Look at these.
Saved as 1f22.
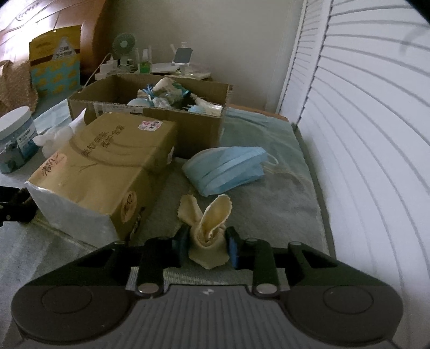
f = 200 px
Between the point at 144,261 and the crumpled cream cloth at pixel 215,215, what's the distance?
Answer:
roughly 63 millimeters
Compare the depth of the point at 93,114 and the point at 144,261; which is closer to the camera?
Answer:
the point at 144,261
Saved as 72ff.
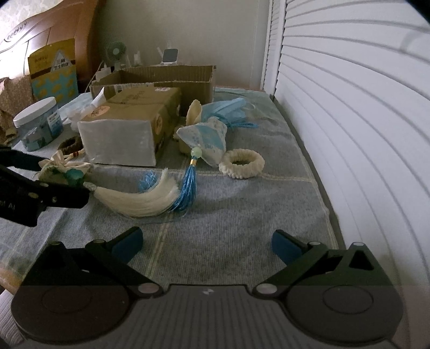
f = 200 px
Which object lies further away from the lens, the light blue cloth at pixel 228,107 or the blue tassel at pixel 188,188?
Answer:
the light blue cloth
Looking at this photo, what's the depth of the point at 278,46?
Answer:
roughly 413 millimeters
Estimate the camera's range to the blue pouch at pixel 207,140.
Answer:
roughly 185 millimeters
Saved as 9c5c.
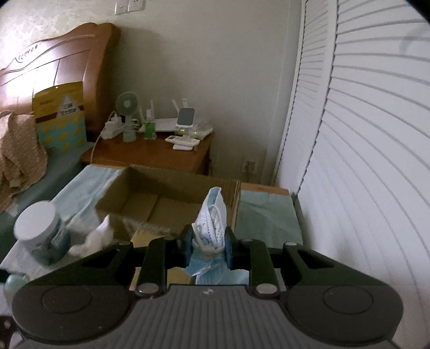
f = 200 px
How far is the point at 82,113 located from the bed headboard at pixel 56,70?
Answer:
roughly 422 millimeters
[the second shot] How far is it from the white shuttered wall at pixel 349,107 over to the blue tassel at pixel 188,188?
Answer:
roughly 183 millimeters
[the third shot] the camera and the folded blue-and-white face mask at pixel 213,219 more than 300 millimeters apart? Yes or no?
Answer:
no
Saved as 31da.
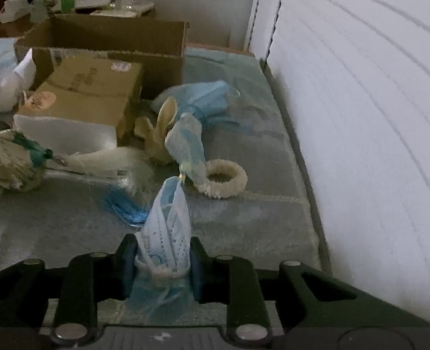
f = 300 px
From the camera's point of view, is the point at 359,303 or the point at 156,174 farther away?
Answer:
the point at 156,174
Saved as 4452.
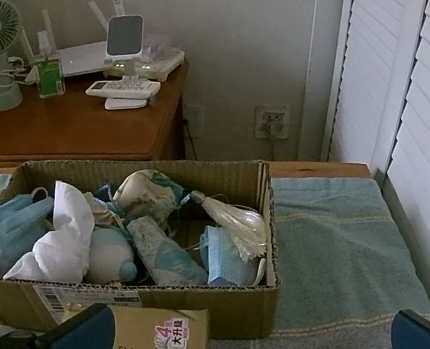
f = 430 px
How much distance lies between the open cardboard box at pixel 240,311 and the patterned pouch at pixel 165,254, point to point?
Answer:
roughly 79 millimeters
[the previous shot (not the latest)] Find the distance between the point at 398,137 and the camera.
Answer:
roughly 187 millimeters
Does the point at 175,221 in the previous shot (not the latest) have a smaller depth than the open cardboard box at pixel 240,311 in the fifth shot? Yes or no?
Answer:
yes
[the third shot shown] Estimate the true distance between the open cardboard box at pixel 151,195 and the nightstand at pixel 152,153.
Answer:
roughly 349 millimeters
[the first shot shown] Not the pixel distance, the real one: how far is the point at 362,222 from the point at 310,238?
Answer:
roughly 58 millimeters
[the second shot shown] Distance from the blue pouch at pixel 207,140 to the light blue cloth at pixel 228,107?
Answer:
roughly 115 millimeters
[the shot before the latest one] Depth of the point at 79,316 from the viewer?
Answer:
roughly 58 millimeters
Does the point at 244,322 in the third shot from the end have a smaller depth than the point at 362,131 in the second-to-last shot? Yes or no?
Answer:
yes
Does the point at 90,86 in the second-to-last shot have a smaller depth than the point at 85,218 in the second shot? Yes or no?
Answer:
no
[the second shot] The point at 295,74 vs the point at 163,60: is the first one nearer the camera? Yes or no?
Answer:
yes
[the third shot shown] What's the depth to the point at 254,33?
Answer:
roughly 673 millimeters
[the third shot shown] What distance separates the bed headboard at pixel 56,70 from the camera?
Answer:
roughly 736 millimeters
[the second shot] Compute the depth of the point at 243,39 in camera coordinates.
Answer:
roughly 788 millimeters
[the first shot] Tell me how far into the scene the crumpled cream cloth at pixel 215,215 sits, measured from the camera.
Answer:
roughly 127 millimeters
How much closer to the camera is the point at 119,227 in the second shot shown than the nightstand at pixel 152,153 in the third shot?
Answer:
560 millimeters
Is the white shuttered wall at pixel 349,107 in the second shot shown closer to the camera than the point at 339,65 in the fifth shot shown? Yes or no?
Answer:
yes
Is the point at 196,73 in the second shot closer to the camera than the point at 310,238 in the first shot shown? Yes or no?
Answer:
no
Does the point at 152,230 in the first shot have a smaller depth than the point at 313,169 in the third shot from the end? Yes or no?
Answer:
yes
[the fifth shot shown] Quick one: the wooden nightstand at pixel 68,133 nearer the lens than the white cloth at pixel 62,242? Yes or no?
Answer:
no
